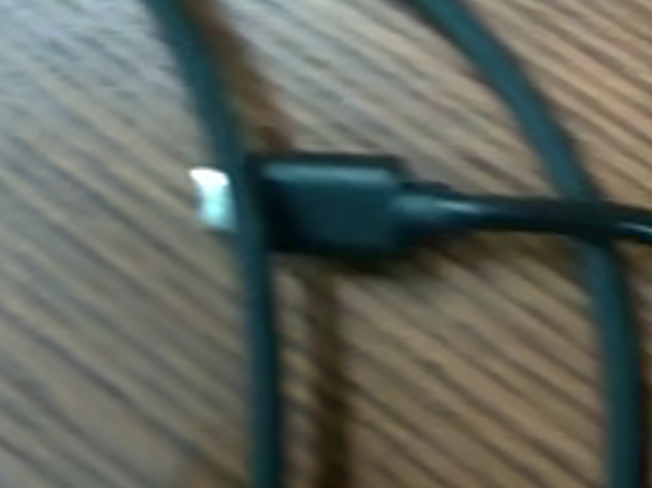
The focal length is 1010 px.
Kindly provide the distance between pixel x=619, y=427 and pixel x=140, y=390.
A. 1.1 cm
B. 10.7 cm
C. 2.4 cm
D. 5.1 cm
D. 5.1 cm

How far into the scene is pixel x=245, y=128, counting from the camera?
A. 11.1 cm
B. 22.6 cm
A. 11.1 cm

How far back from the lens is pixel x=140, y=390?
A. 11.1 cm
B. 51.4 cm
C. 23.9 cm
A. 11.1 cm

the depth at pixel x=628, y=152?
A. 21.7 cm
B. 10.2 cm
B. 10.2 cm

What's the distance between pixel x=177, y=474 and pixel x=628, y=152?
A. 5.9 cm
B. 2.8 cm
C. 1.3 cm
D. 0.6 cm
A. 5.9 cm

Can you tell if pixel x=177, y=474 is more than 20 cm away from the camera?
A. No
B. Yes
A. No

